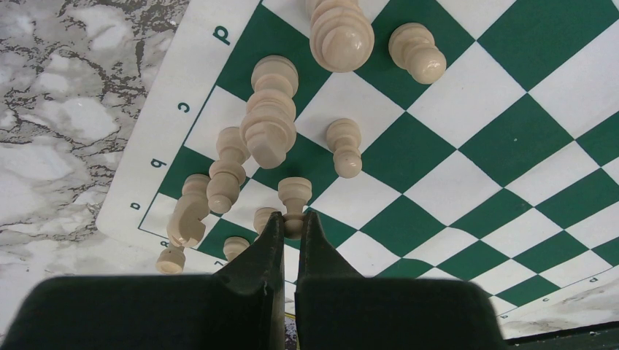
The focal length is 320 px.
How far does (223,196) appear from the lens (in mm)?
118

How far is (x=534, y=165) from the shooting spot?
0.162m

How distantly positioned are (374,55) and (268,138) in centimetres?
6.3

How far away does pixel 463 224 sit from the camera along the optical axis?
0.629ft

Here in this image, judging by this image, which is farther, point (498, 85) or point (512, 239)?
point (512, 239)

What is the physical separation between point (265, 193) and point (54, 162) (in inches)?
4.16

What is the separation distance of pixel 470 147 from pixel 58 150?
0.200 metres

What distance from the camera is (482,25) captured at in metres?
0.116

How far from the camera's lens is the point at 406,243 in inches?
7.98

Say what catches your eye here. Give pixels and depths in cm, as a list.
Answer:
- beige pawn (294, 195): 14.8 cm

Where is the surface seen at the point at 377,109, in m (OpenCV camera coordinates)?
(0.029, -0.031, 0.139)

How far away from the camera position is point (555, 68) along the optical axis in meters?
0.128

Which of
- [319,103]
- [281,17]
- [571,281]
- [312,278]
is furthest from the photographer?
[571,281]

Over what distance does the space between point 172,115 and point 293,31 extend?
0.065m

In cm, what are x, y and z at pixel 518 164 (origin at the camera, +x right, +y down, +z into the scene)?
(10.6, -0.7, 16.1)

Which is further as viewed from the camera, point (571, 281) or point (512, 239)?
point (571, 281)

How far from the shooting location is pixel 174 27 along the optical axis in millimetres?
116

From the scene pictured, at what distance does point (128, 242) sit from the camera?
7.77 inches
